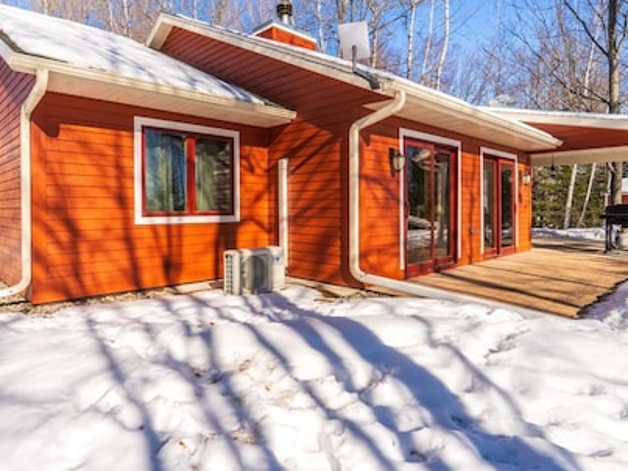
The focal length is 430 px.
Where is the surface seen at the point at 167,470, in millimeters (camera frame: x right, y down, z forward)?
(-641, 1004, 1865)

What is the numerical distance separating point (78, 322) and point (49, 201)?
1.43 metres

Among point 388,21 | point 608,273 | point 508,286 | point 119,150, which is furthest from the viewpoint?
point 388,21

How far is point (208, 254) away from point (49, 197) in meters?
2.18

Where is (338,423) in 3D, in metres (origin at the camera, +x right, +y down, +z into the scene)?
(0.11, 0.96, 2.31)

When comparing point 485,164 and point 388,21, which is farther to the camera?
point 388,21

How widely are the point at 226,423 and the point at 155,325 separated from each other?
1.75m

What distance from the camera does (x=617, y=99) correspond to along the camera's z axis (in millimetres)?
11857

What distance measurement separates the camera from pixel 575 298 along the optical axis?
5.20 m

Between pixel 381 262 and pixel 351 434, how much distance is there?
3804 mm

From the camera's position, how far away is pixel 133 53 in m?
5.91

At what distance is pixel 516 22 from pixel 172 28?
12.1 m

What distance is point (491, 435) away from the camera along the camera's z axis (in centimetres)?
232

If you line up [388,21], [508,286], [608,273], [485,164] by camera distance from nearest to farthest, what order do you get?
1. [508,286]
2. [608,273]
3. [485,164]
4. [388,21]

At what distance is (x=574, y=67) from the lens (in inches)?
584

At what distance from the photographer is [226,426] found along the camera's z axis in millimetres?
2249

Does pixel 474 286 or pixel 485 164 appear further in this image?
pixel 485 164

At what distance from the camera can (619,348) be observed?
11.0 ft

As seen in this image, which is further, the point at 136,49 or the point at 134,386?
the point at 136,49

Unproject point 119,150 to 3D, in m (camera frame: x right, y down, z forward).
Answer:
(-2.36, -1.03, 4.89)

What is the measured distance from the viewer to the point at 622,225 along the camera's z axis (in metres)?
10.0

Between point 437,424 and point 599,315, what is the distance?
2913mm

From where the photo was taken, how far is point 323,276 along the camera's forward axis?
231 inches
